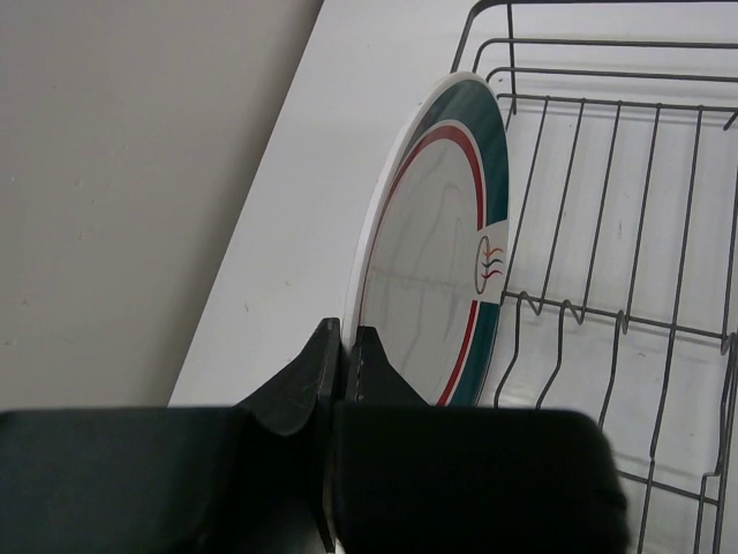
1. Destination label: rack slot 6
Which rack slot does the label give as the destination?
Slot 6
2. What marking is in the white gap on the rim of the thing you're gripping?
An oval outline with wavy coloured lines
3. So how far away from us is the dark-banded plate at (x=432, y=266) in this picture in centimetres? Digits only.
21.7
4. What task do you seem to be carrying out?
I seem to be putting a plate into a wire dish rack or taking it out.
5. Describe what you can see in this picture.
A dark gripper holds a white plate with teal and red bands upright beside a grey wire rack on a white surface, with a plain grey area to the left.
